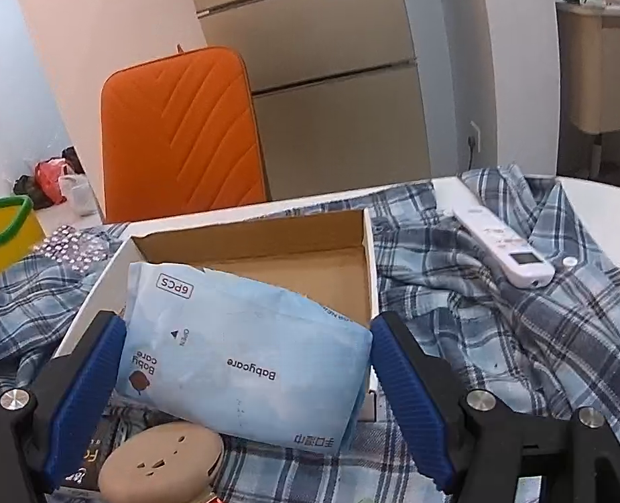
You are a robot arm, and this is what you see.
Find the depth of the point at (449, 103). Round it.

5 ft

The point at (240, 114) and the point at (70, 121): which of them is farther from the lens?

the point at (70, 121)

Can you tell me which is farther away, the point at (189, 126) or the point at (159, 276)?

the point at (189, 126)

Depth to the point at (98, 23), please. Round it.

4 ft

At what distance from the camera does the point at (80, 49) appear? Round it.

5 ft

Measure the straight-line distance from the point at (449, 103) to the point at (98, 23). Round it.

5 ft

